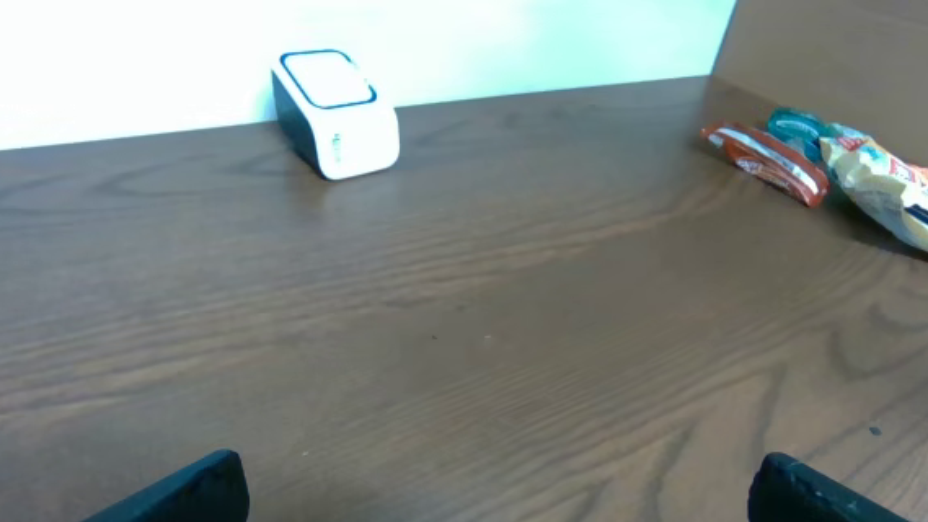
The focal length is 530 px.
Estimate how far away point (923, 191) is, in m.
0.54
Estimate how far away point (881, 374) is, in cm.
41.3
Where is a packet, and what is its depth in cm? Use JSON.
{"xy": [754, 149], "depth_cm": 62.2}
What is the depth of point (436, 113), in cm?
67.8
